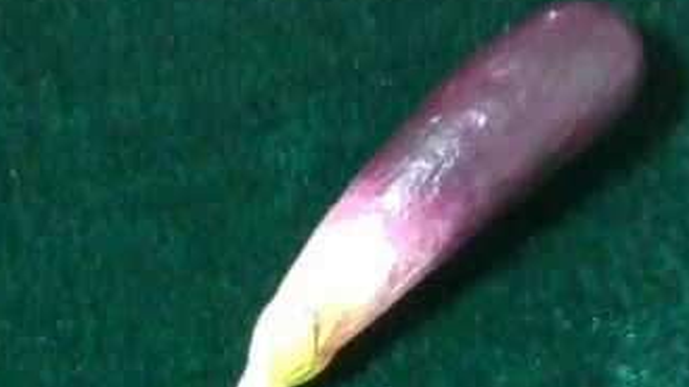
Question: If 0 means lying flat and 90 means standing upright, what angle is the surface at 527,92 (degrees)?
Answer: 8°

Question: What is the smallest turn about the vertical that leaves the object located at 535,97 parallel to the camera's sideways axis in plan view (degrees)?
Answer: 42°

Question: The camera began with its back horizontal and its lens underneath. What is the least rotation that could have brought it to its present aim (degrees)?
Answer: 15°

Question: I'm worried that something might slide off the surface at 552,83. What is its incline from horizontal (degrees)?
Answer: 15°

